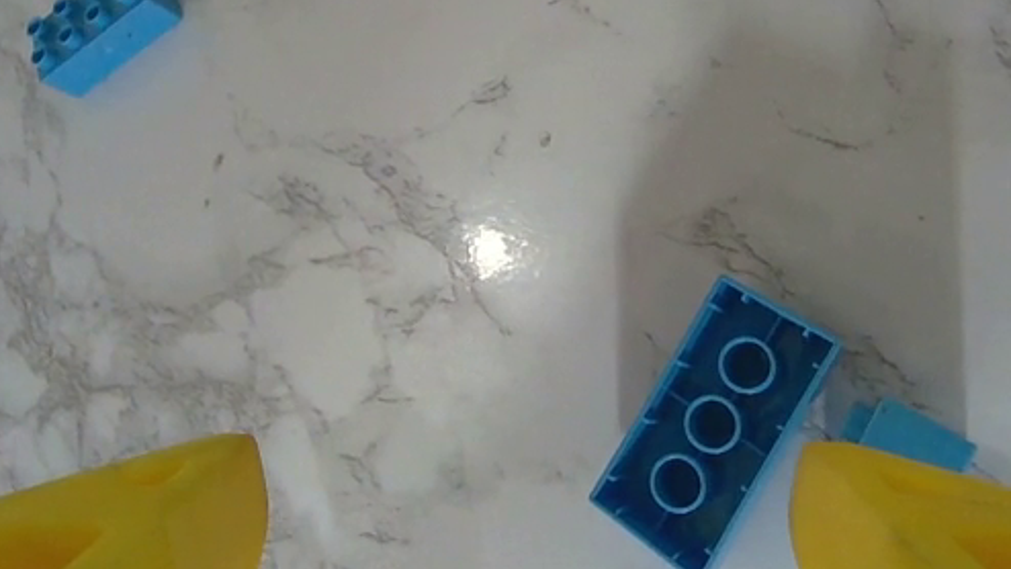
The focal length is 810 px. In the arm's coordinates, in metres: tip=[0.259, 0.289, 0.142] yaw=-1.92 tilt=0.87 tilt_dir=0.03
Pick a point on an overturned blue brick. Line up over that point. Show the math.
Overturned blue brick: pixel (721, 424)
Going straight down, the gripper lands at: (718, 477)
Gap right in the picture ≈ 0.002 m
Gap up in the picture ≈ 0.012 m
Picture right, in the arm's axes = (cos(yaw), sin(yaw)) = (cos(-1.92), sin(-1.92)) = (-0.342, -0.940)
Picture up, in the arm's axes = (-sin(yaw), cos(yaw)) = (0.940, -0.342)
Move = gap right × picture right + gap up × picture up = 0.002 × (-0.342, -0.940) + 0.012 × (0.940, -0.342) = (0.011, -0.006) m
Goal = tip + move = (0.259, 0.289) + (0.011, -0.006) = (0.270, 0.283) m
Distance to move = √(0.011² + (-0.006)²) = 0.013 m
Lined up before moving (within 0.02 m)? 0.013 < 0.02, so yes
